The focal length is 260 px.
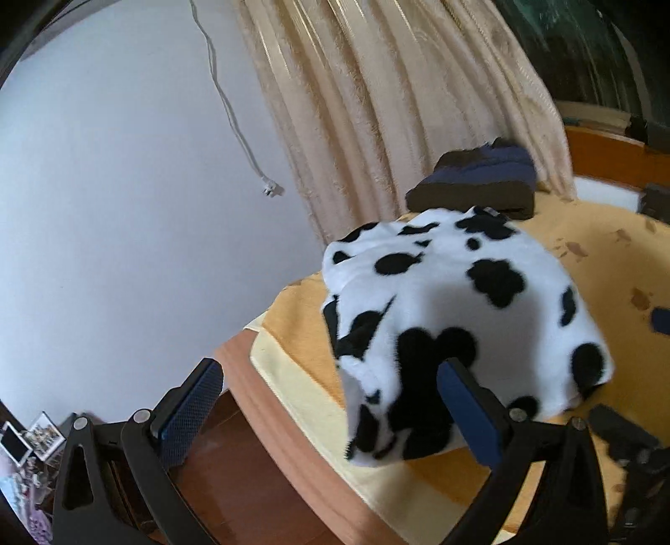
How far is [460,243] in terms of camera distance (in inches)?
7.09

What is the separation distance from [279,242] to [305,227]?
0.14m

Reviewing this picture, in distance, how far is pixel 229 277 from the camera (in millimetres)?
1056

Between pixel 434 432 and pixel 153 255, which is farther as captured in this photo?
pixel 153 255

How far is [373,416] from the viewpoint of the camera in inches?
4.02

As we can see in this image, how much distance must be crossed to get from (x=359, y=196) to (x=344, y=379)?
0.87 meters

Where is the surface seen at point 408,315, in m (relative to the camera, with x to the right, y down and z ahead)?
(0.041, 0.016, 0.128)

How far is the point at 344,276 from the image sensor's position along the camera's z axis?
0.573 ft

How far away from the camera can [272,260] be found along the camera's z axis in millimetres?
1145

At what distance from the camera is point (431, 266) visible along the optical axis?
0.16 meters

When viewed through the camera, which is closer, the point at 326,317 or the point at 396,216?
the point at 326,317

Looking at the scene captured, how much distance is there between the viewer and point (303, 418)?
183 mm

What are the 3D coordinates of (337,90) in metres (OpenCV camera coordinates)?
(0.023, -0.600, 0.627)

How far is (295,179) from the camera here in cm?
105.9

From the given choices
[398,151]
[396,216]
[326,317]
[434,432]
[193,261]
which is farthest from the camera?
[193,261]

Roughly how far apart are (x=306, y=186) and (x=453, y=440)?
1.08 metres

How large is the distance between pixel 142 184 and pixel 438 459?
1.11 meters

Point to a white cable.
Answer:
[234,122]
